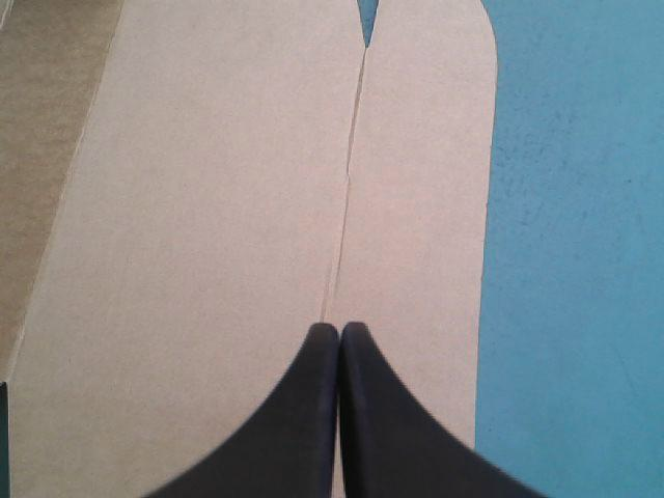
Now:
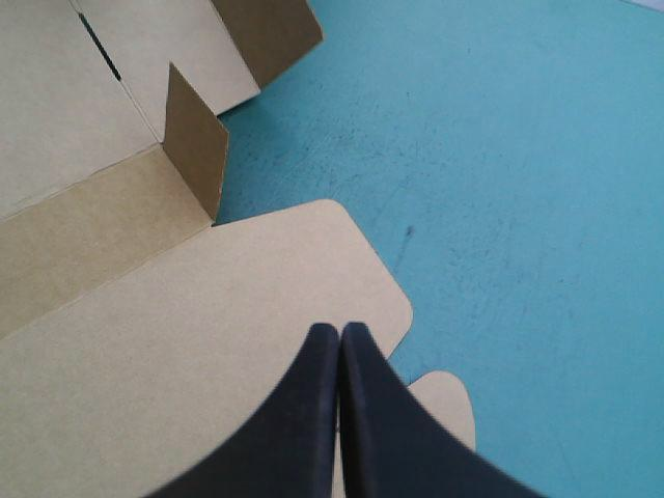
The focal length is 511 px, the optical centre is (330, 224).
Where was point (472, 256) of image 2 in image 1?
[524, 155]
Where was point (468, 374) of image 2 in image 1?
[517, 286]
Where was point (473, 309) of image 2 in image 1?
[524, 215]
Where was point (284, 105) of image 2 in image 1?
out of view
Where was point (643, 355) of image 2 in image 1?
out of view
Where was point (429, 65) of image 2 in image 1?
out of view
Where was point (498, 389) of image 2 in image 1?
[551, 302]
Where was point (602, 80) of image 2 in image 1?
out of view
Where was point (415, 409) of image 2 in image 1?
on the gripper
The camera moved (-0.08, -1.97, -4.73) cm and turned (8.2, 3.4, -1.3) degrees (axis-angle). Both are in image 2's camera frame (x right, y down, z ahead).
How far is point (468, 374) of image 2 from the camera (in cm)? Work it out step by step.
In image 1: (517, 286)
Lens distortion: small
Without the rotation = (517, 286) rotated by (-8.2, -3.4, 1.3) degrees = (486, 364)
Parallax in x = 486 − 468 = 18 px
Pixels from centre = 486 − 330 = 156 px
Depth = (focal length × move right − pixels from centre × move ahead) ÷ parallax = (511 × (-0.08) − 156 × (-4.73)) ÷ 18 = (-40.88 − (-737.88)) ÷ 18 = 697 ÷ 18 = 38.7 cm
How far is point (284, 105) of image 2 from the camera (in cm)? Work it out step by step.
In image 1: out of view, so can't triangulate
Depth by eye ≈ 48.4 cm
